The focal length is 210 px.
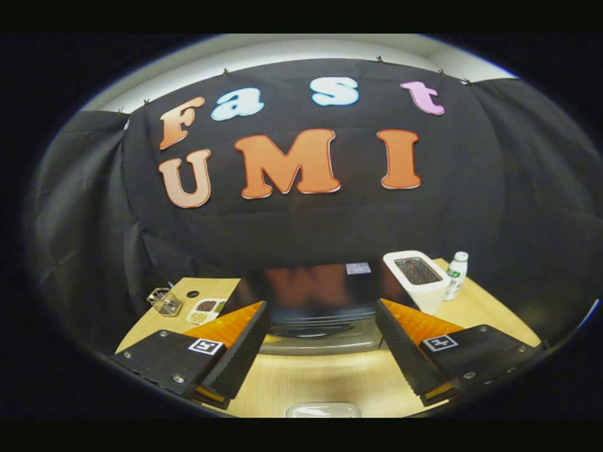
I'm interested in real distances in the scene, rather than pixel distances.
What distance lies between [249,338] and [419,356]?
3.55 inches

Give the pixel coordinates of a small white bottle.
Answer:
(456, 273)

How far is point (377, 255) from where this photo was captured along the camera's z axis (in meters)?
0.83

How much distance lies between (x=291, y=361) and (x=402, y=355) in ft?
1.39

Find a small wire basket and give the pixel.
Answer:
[164, 302]

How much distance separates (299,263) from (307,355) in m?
0.52

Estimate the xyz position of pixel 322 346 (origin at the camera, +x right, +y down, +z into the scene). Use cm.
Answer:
(4.1, 31.5, 39.0)

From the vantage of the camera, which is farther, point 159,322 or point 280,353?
point 159,322

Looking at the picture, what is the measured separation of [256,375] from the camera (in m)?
0.34

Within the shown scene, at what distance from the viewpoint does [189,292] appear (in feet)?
2.63

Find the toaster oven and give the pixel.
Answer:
(316,292)

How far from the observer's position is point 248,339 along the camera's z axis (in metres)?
0.10

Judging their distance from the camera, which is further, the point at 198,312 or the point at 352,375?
the point at 198,312

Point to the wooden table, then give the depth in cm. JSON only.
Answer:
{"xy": [323, 380], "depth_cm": 30.9}

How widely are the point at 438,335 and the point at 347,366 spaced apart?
0.39m

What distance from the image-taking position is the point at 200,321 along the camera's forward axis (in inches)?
22.54

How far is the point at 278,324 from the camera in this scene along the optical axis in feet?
1.15

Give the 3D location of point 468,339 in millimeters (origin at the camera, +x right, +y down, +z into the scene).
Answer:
(75, 60, 56)

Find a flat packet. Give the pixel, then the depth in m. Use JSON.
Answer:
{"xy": [205, 309], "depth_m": 0.646}

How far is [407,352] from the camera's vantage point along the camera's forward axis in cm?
7.1

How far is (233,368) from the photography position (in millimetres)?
69

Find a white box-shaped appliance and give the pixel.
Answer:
(417, 276)
